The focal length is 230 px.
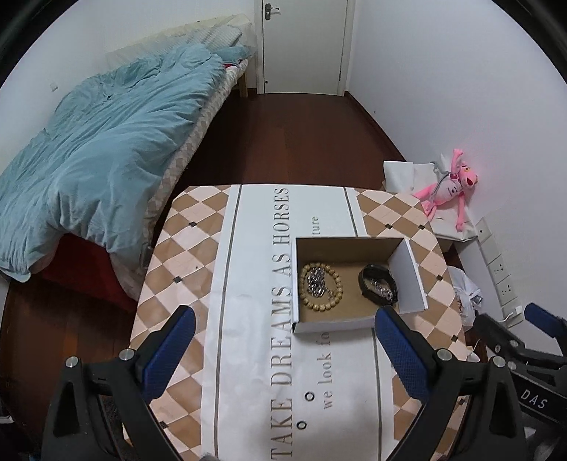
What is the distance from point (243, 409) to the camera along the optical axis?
222 millimetres

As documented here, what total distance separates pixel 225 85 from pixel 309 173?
2.304 feet

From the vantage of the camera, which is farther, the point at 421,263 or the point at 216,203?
the point at 216,203

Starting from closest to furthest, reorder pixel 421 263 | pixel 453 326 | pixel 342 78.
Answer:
pixel 453 326 → pixel 421 263 → pixel 342 78

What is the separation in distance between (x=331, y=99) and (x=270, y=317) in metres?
2.33

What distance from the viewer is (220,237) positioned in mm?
392

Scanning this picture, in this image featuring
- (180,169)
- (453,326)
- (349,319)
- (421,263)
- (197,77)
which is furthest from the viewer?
(197,77)

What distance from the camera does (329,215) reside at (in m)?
0.43

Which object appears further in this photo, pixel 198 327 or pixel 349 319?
pixel 198 327

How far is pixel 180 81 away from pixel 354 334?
1.00 m

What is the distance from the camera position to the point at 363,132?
156.7 centimetres

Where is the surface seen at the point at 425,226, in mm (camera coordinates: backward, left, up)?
(-416, -306, 12)

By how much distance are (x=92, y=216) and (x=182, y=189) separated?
2.843ft

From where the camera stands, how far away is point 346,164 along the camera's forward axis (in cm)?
128.2

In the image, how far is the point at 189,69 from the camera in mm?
904

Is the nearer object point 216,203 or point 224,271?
point 224,271

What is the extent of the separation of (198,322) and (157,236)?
0.33 meters

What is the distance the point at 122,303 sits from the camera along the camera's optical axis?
1.547 ft

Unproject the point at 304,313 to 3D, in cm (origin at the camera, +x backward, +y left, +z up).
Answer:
(-30.9, -3.0, -12.0)

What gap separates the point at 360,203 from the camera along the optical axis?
17.73 inches

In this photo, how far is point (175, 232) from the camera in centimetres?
39.6

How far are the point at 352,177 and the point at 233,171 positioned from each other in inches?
26.17

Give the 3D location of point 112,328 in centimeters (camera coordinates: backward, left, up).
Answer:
(-65.1, 69.5, -38.6)
